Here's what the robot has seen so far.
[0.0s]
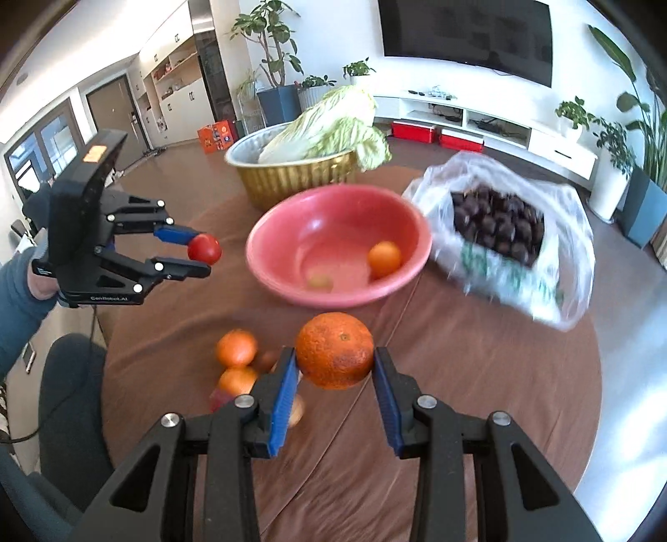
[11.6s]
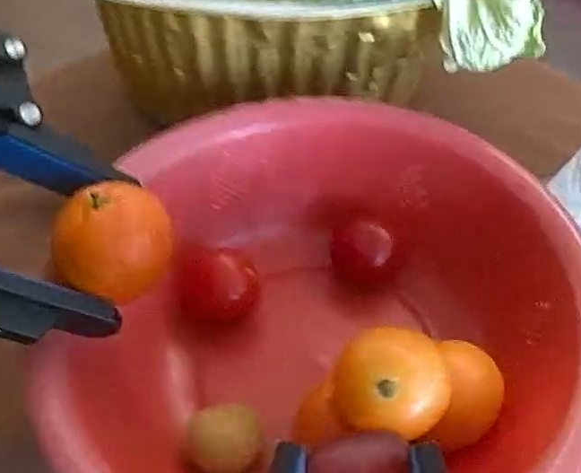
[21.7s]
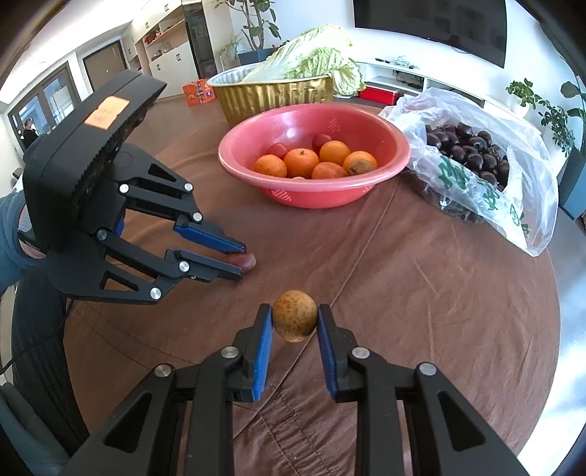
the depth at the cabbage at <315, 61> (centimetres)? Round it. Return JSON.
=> {"value_cm": 22}
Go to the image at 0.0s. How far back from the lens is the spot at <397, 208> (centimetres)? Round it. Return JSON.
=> {"value_cm": 29}
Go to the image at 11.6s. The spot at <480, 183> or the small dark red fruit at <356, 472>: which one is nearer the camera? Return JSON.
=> {"value": "small dark red fruit at <356, 472>"}
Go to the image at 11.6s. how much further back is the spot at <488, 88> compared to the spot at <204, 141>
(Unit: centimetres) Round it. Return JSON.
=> {"value_cm": 12}
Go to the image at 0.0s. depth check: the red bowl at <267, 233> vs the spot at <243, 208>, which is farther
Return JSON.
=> {"value": "spot at <243, 208>"}
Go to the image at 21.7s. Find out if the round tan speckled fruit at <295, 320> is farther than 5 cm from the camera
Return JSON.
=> {"value": true}
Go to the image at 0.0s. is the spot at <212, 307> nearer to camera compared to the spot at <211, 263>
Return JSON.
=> {"value": false}
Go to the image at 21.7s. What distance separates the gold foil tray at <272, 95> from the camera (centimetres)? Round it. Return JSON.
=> {"value_cm": 26}
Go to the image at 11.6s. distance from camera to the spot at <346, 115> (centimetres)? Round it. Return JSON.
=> {"value_cm": 23}
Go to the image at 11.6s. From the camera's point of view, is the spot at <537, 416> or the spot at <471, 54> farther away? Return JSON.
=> {"value": "spot at <471, 54>"}
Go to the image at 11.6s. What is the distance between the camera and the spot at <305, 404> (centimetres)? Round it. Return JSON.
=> {"value_cm": 18}
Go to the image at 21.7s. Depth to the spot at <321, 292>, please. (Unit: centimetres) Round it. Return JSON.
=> {"value_cm": 17}
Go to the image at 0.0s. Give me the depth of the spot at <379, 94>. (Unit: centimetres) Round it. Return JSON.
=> {"value_cm": 156}
